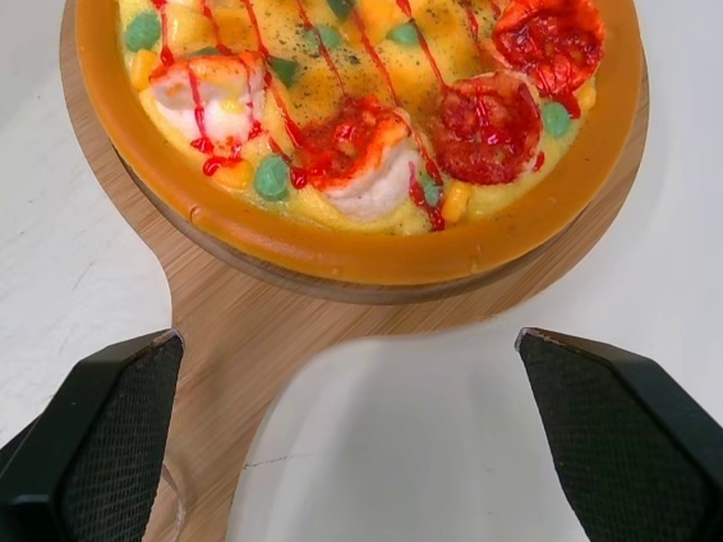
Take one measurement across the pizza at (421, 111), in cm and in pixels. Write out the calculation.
Real span ≈ 13.0 cm
Edge pixels: (146, 111), (589, 111)
Apparent span = 589 - 146 = 443 px
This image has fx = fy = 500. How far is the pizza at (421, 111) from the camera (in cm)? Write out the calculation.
Distance = focal length · real span / apparent span = 500 · 13.0 / 443 = 14.7 cm
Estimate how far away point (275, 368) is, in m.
0.143
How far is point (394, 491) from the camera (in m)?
0.146
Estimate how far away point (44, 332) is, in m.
0.148
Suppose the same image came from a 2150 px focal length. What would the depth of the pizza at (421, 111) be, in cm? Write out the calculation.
Distance = focal length · real span / apparent span = 2150 · 13.0 / 443 = 63.1 cm
